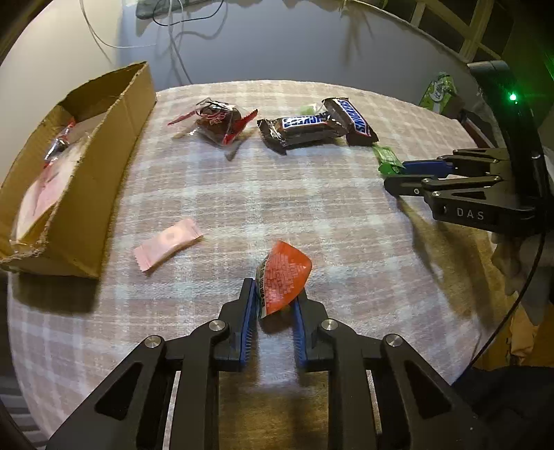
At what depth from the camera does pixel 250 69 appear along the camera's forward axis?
1.788ft

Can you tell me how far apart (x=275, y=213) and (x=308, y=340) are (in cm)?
9.8

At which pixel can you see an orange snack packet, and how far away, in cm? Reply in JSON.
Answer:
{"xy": [286, 277], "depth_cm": 9.8}

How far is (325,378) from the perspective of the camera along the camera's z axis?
0.104 m

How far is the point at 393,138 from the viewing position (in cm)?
22.3

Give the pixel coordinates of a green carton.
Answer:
(438, 92)

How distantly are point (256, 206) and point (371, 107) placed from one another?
0.820 feet

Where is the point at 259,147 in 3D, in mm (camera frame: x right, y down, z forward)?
(-11, -76, 184)

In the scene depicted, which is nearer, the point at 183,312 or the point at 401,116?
the point at 183,312

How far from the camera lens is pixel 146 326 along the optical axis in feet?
0.352

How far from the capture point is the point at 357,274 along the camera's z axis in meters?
0.137

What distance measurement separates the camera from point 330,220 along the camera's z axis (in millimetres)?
155

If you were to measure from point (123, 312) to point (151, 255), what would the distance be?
0.044 metres

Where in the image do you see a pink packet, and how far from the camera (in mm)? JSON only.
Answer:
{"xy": [168, 244], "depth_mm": 129}

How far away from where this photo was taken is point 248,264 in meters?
0.134

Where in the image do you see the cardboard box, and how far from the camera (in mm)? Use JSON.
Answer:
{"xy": [104, 145], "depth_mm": 117}

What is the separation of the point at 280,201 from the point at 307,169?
43mm

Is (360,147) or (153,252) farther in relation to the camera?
(360,147)

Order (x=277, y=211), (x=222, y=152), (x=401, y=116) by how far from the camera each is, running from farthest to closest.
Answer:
1. (x=401, y=116)
2. (x=222, y=152)
3. (x=277, y=211)

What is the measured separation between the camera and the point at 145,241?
13.4 centimetres

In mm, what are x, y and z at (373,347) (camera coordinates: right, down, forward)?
(39, 44, 68)
